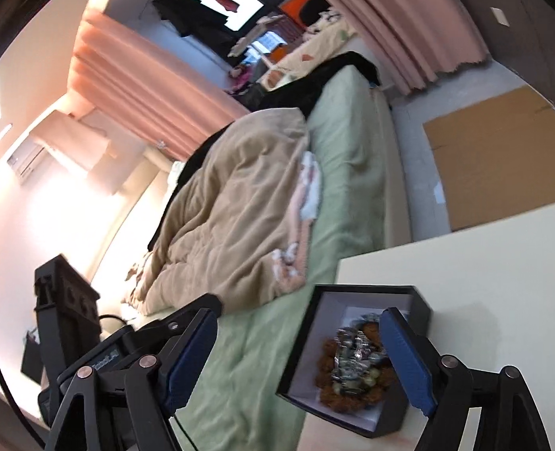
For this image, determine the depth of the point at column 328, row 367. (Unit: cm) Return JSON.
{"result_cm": 19.9}
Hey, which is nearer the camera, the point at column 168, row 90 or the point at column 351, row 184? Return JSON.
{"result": "point at column 351, row 184"}
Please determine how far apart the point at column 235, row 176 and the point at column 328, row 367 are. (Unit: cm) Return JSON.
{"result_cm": 49.3}
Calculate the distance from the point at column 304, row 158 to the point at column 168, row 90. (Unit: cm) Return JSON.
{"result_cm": 168.2}
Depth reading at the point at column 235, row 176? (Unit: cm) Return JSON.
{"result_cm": 59.3}
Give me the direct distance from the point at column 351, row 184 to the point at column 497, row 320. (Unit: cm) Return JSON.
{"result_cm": 35.4}
